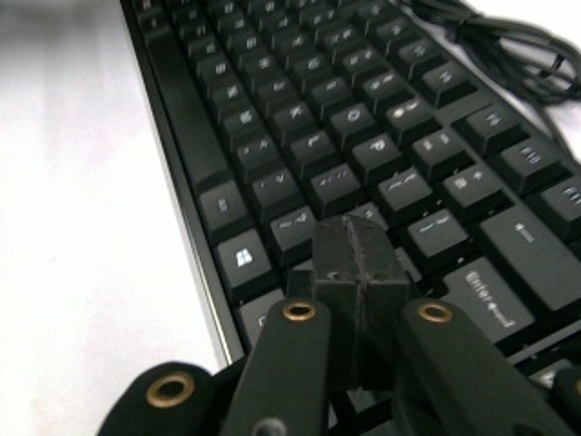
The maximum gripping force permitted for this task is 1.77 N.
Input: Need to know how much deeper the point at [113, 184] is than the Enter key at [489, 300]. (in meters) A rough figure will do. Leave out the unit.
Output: 0.08
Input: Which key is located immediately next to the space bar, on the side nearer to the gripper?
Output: The Alt key
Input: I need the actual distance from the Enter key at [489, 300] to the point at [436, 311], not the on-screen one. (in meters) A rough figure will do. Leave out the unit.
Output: 0.05
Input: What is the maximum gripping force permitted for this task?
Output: 1.77 N
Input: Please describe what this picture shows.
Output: A dark robotic gripper with brass-coloured fittings is positioned over a black computer keyboard on a white surface, with a bundled black cable nearby.
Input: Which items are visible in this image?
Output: A keyboard, a bundled cable, a gripper and a white surface
